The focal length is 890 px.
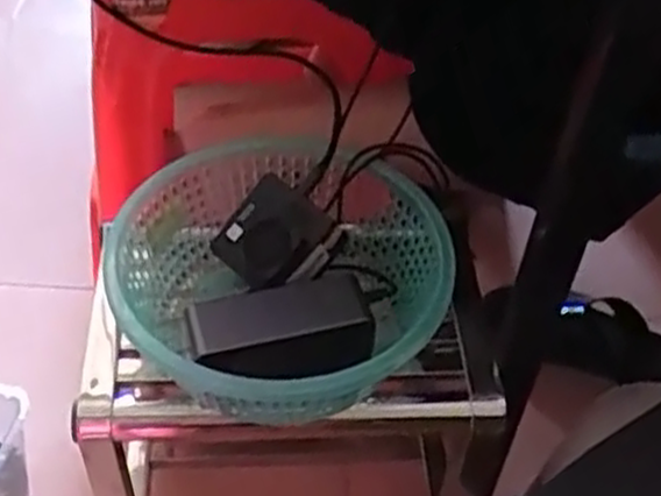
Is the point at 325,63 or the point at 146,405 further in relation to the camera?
the point at 325,63

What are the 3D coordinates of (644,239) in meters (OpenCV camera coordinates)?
(0.400, -0.011, 1.151)

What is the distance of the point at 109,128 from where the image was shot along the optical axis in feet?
3.23

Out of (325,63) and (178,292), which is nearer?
(178,292)

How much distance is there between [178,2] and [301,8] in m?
0.13

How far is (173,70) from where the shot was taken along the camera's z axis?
88.7 centimetres

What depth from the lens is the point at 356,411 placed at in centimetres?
65.4

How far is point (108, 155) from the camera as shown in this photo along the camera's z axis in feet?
3.35

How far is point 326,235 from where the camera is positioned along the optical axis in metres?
0.66

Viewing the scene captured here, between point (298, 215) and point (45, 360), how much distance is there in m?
0.56

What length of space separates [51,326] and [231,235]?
1.698 feet

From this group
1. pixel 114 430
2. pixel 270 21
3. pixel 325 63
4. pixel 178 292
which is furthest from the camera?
pixel 325 63

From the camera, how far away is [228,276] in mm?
724

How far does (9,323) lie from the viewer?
1.10 meters

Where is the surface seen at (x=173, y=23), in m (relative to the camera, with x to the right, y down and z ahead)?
(-0.146, -0.209, 0.821)

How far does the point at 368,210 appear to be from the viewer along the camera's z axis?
0.72 meters

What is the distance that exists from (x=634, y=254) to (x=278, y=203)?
644mm

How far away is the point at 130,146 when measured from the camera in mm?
1004

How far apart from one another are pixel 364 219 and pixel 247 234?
10.6 cm

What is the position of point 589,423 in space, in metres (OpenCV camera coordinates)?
(0.198, 0.134, 0.689)

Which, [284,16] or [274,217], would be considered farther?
[284,16]

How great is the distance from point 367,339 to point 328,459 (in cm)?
32.7

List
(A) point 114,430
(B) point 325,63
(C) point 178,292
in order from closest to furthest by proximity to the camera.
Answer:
1. (A) point 114,430
2. (C) point 178,292
3. (B) point 325,63
